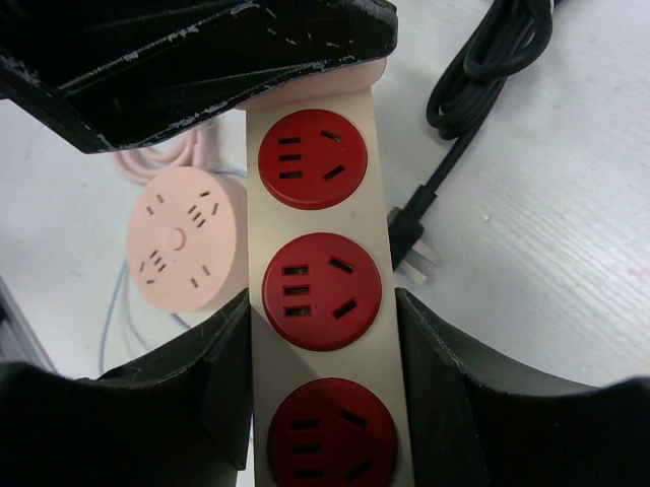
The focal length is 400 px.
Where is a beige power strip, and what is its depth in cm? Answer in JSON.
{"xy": [369, 362], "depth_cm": 11.8}
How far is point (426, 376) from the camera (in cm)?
9.9
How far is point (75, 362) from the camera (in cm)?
34.9
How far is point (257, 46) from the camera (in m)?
0.095
